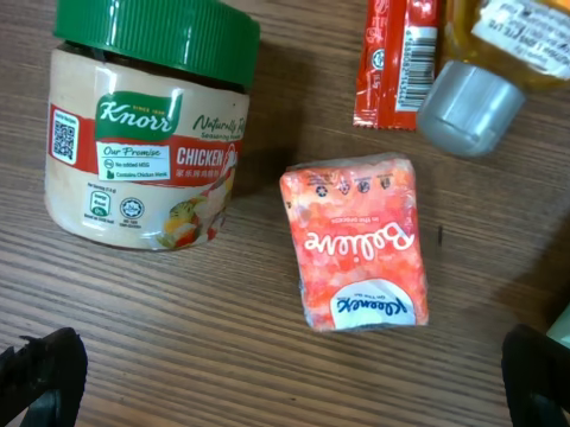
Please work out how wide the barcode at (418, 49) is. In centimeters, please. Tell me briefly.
It measures about 1.3 cm.
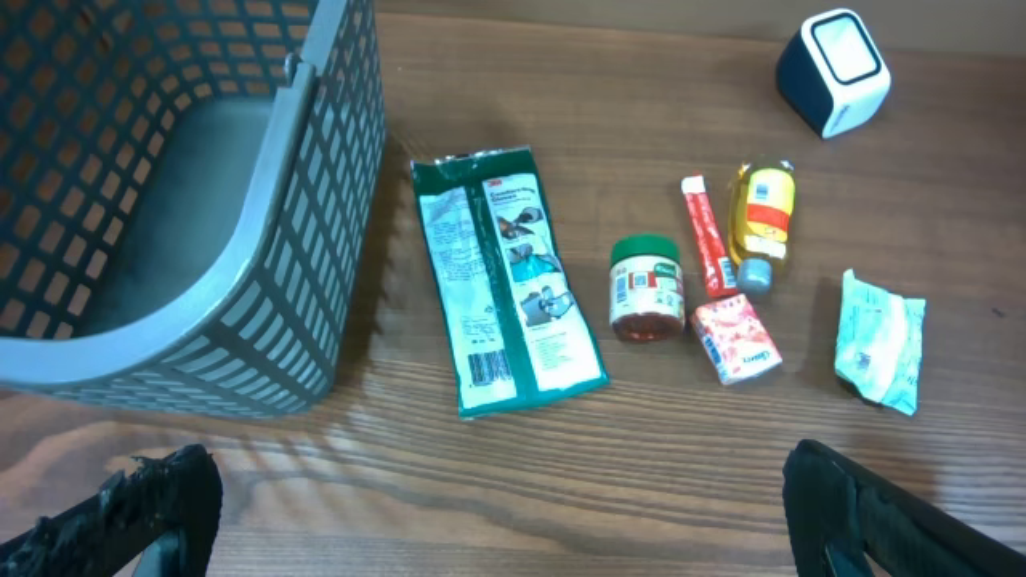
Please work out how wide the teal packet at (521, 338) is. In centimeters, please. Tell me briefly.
It measures about 12.4 cm.
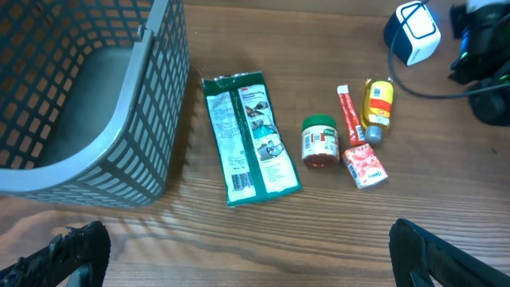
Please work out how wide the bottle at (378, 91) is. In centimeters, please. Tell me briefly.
It measures about 5.5 cm.
